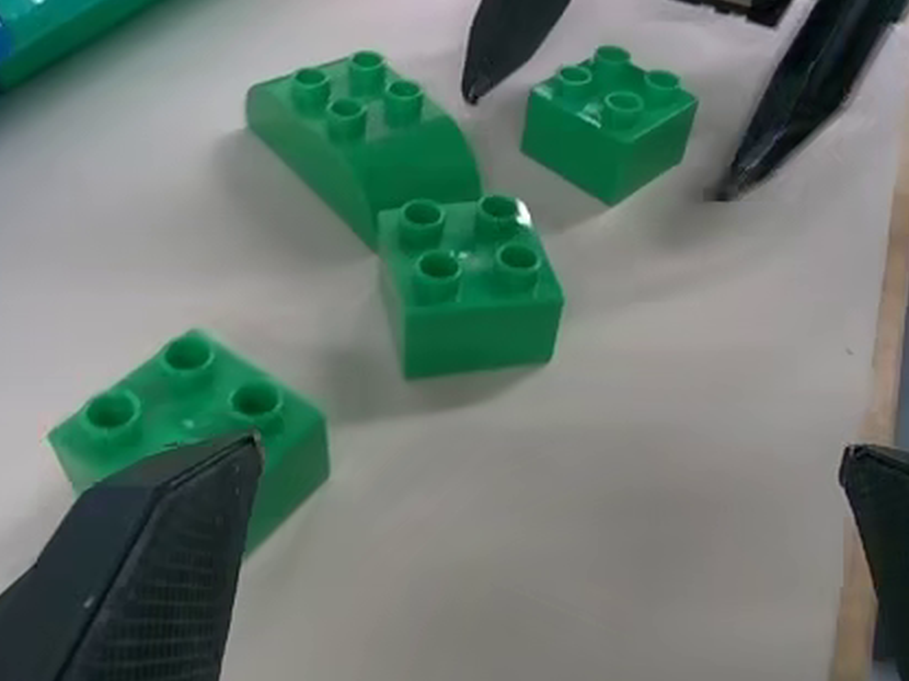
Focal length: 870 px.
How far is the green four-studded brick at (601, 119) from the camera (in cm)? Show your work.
Real span ≈ 4.2 cm
Opposite edges: (536, 86), (679, 158)
Apparent span = √((679 - 536)² + (158 - 86)²) = 160 px
Distance = focal length · real span / apparent span = 870 · 4.2 / 160 = 22.8 cm
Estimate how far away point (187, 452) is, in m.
0.092
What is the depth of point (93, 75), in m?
0.243
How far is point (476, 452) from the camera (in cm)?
16.9
